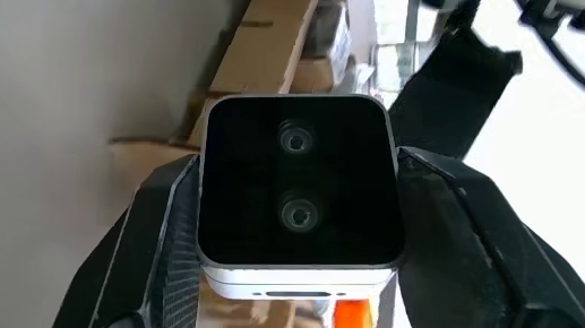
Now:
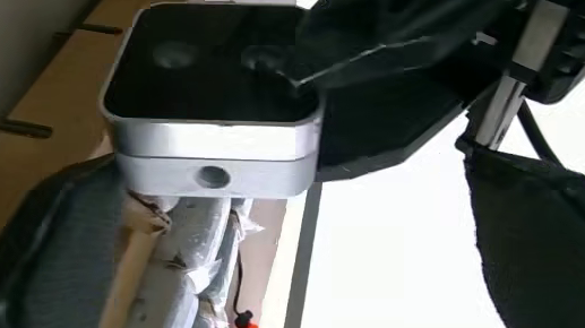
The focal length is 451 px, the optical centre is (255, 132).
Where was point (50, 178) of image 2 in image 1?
on the gripper
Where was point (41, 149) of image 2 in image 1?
hidden
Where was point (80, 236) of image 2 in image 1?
on the gripper
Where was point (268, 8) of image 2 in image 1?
moved
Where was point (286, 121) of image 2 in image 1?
moved
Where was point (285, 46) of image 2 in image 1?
moved
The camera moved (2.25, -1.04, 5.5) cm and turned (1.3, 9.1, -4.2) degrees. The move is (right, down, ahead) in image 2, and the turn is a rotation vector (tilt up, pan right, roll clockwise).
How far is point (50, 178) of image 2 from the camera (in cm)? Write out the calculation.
Same point in image 1: it moves with the camera, so can't triangulate
Depth ≈ 7.2 cm
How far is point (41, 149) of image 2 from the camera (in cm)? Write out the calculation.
Same point in image 1: hidden, so can't triangulate
Depth ≈ 12.0 cm
